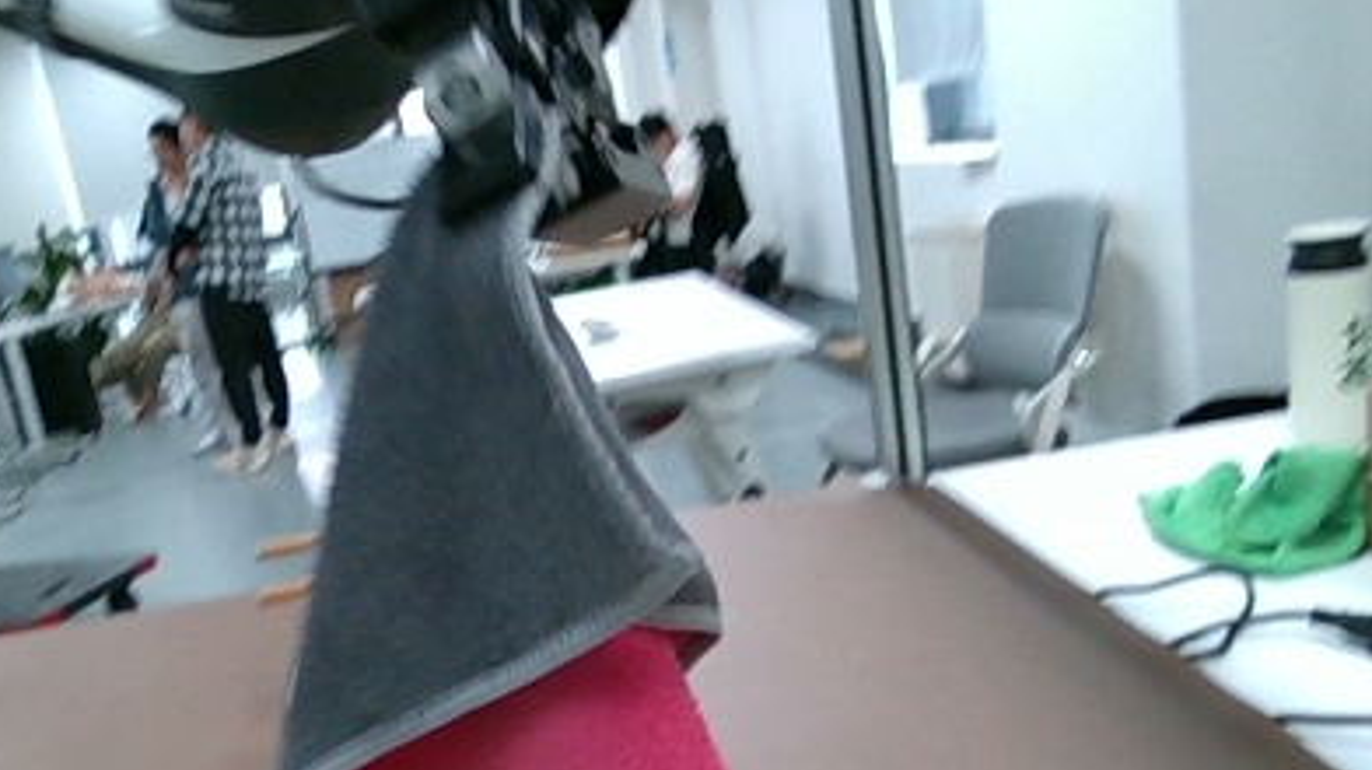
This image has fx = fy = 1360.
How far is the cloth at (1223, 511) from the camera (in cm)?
103.2
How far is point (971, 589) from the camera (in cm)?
108.9
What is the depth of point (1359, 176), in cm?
237.8
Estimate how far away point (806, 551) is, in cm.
126.4
